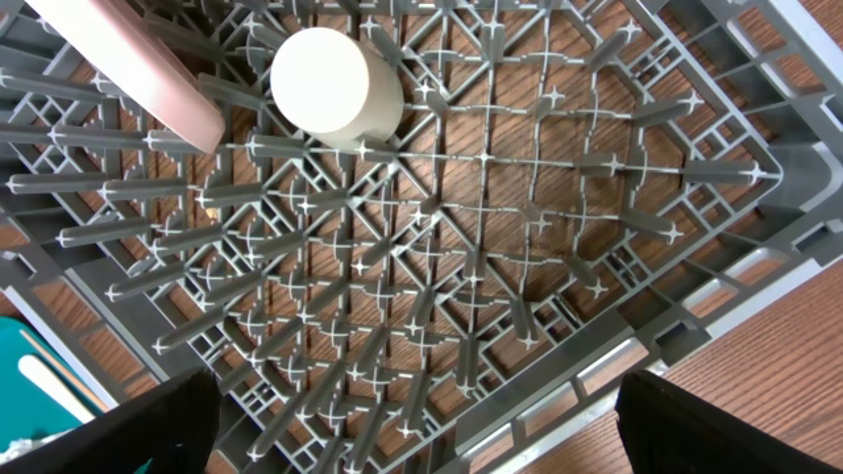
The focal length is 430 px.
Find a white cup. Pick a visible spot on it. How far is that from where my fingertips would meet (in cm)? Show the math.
Where the fingertips would meet: at (417, 392), depth: about 9.5 cm
White cup: at (335, 84), depth: about 23.8 cm
Forward = object depth - fingertip depth = 23.8 - 9.5 = 14.3 cm
Right of the fingertips: about -4.6 cm
Down from the fingertips: about -11.9 cm
Distance = sqrt(forward^2 + right^2 + down^2) = sqrt(14.3^2 + (-4.6)^2 + (-11.9)^2) = 19.2 cm
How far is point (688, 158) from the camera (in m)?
0.306
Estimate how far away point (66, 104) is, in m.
0.375
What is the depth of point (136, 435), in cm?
6.8
